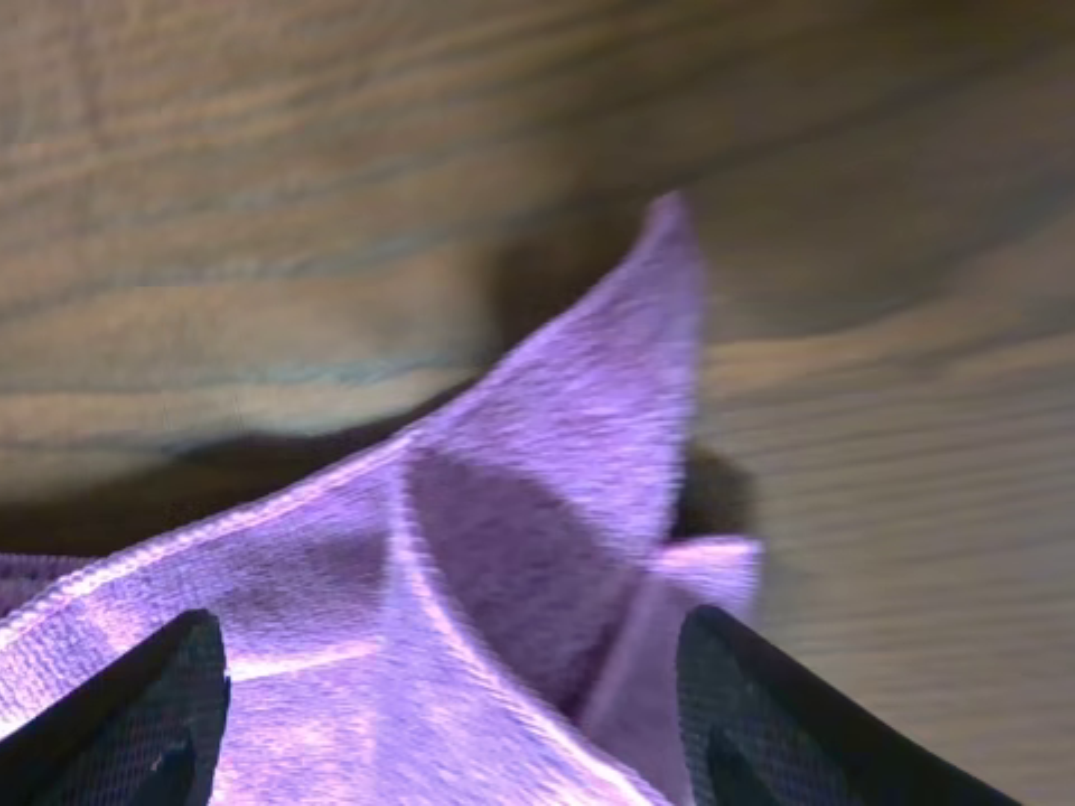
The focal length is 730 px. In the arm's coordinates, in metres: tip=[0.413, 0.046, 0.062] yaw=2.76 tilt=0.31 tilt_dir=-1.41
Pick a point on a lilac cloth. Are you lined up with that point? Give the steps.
Lilac cloth: pixel (480, 563)
Spot straight below the gripper: (478, 549)
Gap right in the image ≈ 0.000 m
Gap up in the image ≈ -0.003 m
Image right, in the arm's axes = (cos(yaw), sin(yaw)) = (cos(2.76), sin(2.76)) = (-0.928, 0.372)
Image up, in the arm's axes = (-sin(yaw), cos(yaw)) = (-0.372, -0.928)
Move = gap right × image right + gap up × image up = 0.000 × (-0.928, 0.372) + (-0.003) × (-0.372, -0.928) = (0.001, 0.003) m
Target = tip + move = (0.413, 0.046) + (0.001, 0.003) = (0.414, 0.049) m
Length of the move = √(0.001² + 0.003²) = 0.003 m
Lined up (within 0.02 m)? 0.003 < 0.02, so yes
